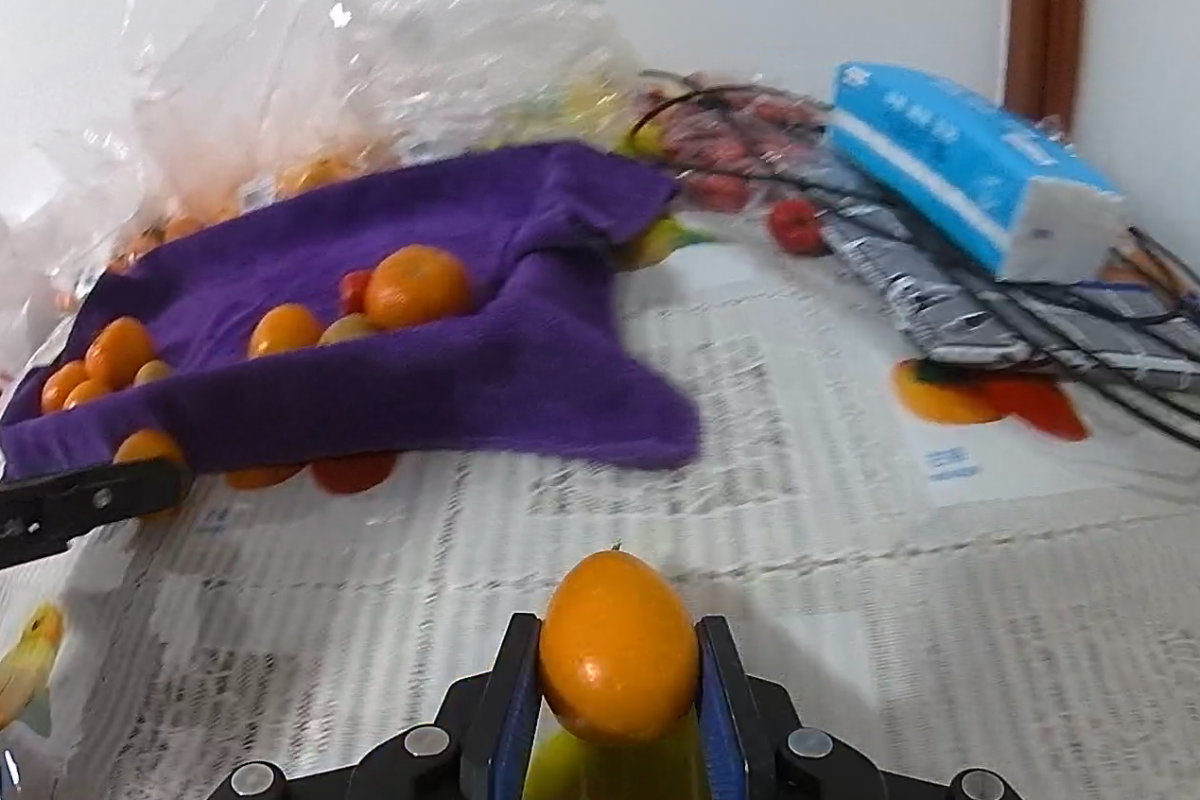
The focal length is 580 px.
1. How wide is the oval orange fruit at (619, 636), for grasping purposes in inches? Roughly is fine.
1
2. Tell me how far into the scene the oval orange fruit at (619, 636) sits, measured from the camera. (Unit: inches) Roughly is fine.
4
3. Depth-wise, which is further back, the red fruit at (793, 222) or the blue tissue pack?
red fruit
